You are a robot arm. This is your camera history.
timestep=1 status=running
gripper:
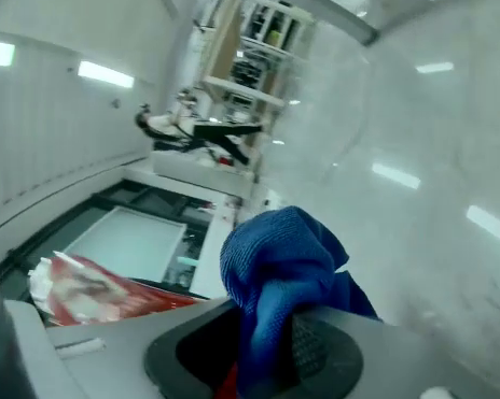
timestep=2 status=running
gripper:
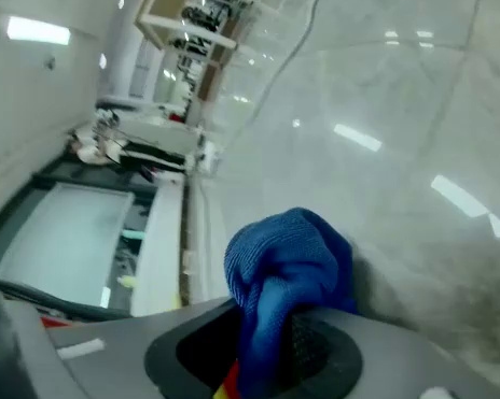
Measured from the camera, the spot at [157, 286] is 0.9 meters away.
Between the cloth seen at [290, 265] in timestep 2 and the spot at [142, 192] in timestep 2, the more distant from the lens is the spot at [142, 192] in timestep 2.
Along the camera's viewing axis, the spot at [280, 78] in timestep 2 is 0.3 meters out.
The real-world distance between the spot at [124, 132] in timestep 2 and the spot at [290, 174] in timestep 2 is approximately 3.1 meters.
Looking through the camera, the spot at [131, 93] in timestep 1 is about 2.7 meters away.
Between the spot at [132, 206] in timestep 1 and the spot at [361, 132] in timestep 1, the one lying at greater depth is the spot at [132, 206] in timestep 1.
